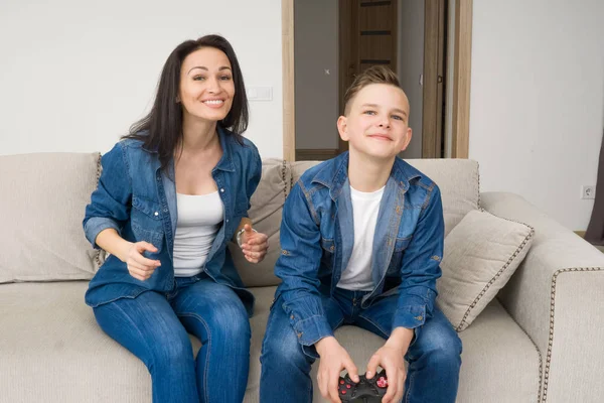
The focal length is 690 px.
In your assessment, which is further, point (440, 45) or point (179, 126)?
point (440, 45)

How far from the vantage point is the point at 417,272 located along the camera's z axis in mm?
1636

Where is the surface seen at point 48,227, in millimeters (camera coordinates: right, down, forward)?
(-755, 77, 2045)

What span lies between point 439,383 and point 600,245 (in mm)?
3006

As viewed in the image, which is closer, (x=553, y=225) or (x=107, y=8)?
(x=553, y=225)

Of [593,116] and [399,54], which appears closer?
[593,116]

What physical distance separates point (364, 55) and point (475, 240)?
548cm

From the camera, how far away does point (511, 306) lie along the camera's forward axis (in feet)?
6.18

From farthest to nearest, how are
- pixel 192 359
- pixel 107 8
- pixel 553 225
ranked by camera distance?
pixel 107 8 → pixel 553 225 → pixel 192 359

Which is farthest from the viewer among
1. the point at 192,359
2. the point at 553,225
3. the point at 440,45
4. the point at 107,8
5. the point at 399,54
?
the point at 399,54

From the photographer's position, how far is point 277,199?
2160mm

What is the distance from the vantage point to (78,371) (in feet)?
5.20

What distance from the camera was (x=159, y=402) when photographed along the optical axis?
1.50m

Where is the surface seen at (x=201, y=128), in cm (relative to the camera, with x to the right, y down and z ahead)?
(-26, -19, 180)

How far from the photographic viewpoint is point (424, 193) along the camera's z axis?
168cm

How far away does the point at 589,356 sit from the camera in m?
1.62

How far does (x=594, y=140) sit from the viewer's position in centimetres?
414

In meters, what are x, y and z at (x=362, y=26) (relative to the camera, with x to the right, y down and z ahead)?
(0.63, -1.80, 7.08)

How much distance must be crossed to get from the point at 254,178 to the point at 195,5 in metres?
2.23

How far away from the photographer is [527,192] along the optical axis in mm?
4172

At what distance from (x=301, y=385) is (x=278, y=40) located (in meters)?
2.76

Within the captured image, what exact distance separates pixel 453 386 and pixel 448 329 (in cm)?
14

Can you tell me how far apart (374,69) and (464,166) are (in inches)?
26.9
